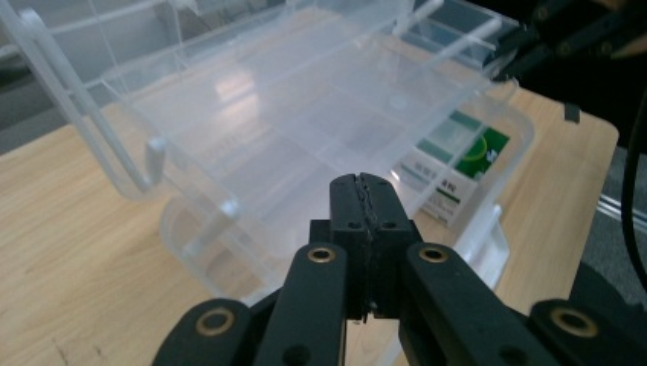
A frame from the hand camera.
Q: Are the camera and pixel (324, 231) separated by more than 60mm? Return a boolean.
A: True
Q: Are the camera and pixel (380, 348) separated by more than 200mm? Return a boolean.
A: True
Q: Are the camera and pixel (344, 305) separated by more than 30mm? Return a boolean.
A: True
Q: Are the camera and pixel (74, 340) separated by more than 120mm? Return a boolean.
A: True
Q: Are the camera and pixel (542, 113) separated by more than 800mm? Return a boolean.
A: False
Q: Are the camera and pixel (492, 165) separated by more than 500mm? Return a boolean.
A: False
